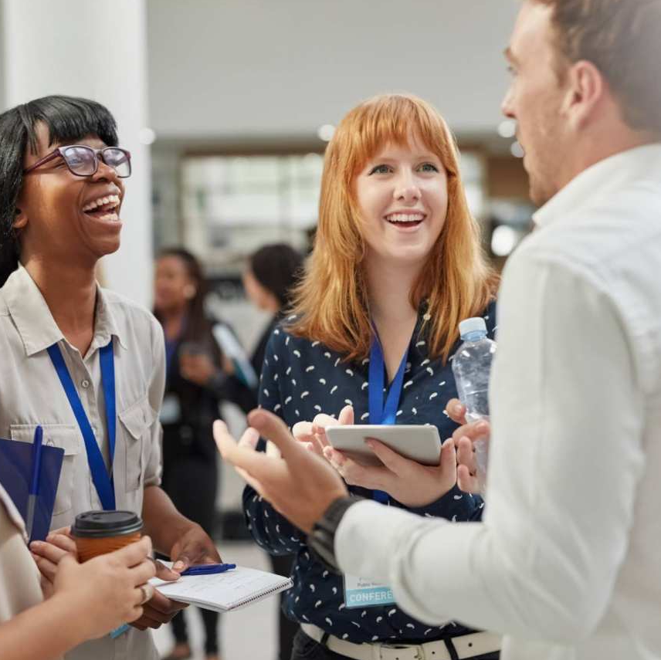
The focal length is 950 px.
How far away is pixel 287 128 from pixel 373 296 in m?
5.85

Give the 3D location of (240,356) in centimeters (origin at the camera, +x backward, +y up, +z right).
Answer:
(-499, -14, -47)

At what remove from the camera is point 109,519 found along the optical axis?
4.70ft

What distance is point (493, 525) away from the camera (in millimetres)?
1031

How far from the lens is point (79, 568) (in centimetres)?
136

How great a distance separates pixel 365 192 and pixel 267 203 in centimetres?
674

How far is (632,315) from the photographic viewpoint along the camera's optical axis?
99cm

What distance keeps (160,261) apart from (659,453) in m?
4.67

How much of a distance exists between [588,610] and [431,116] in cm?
138

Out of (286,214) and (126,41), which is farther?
(286,214)

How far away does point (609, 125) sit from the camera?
3.67ft

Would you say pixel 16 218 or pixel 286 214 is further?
pixel 286 214

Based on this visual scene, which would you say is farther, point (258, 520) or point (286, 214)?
point (286, 214)

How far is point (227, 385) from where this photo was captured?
4959 millimetres

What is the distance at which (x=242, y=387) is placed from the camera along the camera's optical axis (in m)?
4.93

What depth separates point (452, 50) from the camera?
7806 millimetres

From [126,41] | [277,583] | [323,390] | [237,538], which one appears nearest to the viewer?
[277,583]

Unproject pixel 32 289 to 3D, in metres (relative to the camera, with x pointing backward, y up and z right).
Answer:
(-1.87, 0.08, -0.58)

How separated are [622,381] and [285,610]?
1.23m

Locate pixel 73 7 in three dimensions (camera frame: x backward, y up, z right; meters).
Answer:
(-4.03, 1.36, -1.09)

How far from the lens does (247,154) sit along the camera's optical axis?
8890 mm

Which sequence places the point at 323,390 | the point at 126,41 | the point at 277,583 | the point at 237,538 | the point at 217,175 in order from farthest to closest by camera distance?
the point at 217,175, the point at 237,538, the point at 126,41, the point at 323,390, the point at 277,583

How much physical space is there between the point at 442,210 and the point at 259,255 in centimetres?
302
